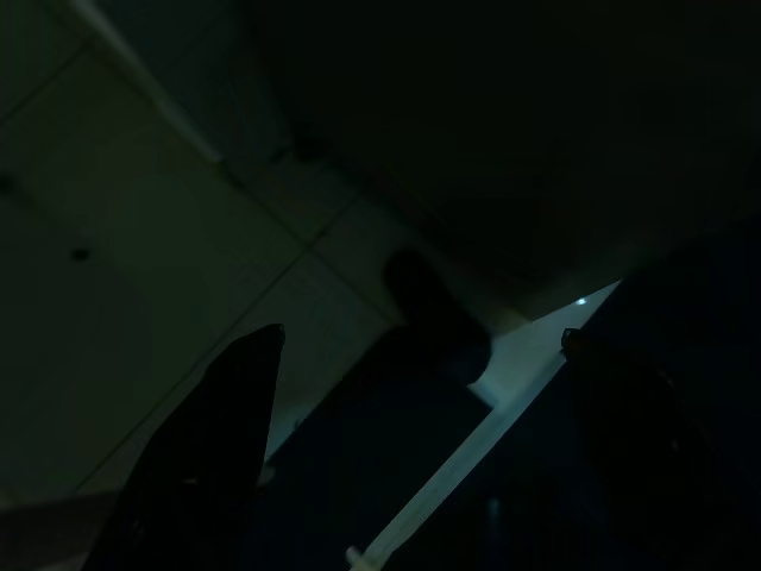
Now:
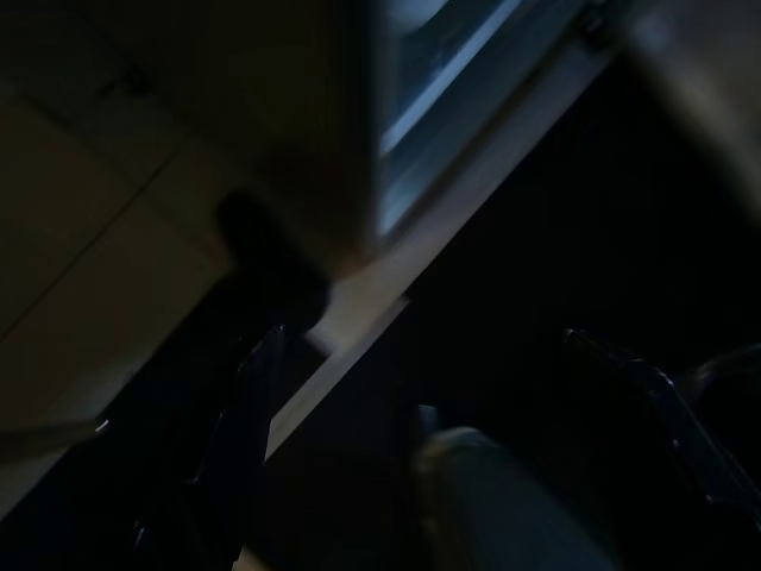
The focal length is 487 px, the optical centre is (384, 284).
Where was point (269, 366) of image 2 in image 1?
on the gripper
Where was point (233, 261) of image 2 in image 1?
[401, 315]
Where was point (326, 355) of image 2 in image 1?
[491, 408]
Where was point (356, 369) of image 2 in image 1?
[521, 423]
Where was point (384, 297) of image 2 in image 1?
[545, 354]
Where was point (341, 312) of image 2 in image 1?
[505, 367]
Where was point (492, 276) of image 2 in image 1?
[649, 335]
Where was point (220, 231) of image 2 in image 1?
[387, 287]
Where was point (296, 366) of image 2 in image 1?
[462, 419]
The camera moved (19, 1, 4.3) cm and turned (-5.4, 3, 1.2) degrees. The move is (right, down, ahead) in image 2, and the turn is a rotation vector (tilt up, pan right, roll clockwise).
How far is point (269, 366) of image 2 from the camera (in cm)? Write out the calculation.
Match in image 1: it moves with the camera, so can't triangulate
Depth by eye ≈ 9.8 cm
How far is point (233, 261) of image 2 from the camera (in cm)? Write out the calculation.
Match in image 1: (401, 315)
Lens distortion: small
With the camera's turn undone = (401, 315) rotated by (5.4, -3, -1.2) degrees = (376, 269)
Shift in x = 376 − 233 = 143 px
Pixels from centre = 376 − 384 = -8 px
Depth = (focal length × move right − pixels from centre × move ahead) ÷ shift = (487 × 19 − (-8) × 4.3) ÷ 143 = (9253 − (-34.4)) ÷ 143 = 9287.4 ÷ 143 = 64.9 cm
